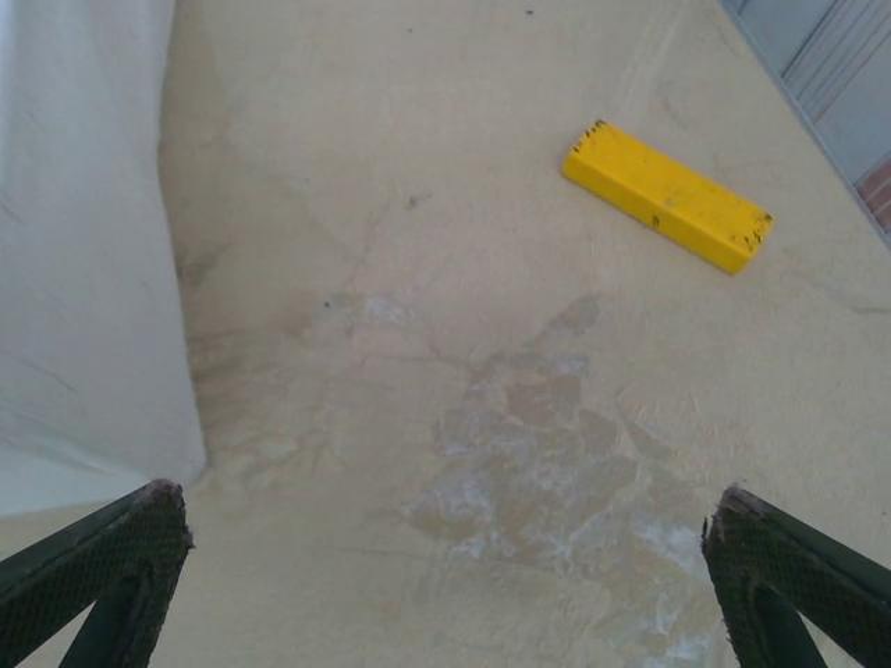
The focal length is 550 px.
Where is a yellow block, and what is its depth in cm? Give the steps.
Position in the image: (667, 195)
Edge pixels: (577, 142), (759, 249)
Apparent size = √((759 − 577)² + (249 − 142)²) = 211 px
True size ≈ 9.1 cm
Distance from the camera = focal length × true size / apparent size = 550 × 9.1 / 211 = 23.7 cm
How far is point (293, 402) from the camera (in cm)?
19.6
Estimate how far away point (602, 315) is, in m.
0.224
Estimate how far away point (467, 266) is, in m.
0.230
